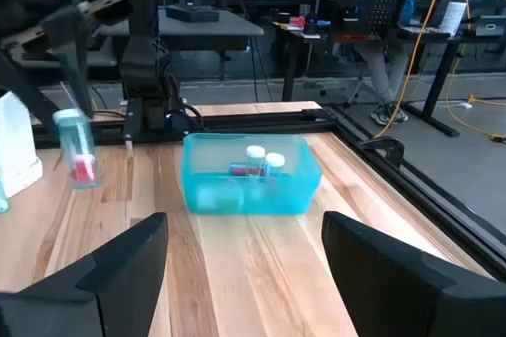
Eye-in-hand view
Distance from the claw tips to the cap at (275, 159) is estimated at 34.1 centimeters.
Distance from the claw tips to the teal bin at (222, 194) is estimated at 30.7 centimeters.
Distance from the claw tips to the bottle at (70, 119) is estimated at 18.9 centimeters.
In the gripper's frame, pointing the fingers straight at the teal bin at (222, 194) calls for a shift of 0.6 centimeters to the left and 12.1 centimeters down.
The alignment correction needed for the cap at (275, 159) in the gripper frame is 6.6 centimeters to the right and 8.7 centimeters down.
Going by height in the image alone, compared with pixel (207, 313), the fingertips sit higher.
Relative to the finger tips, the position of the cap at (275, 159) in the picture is higher.
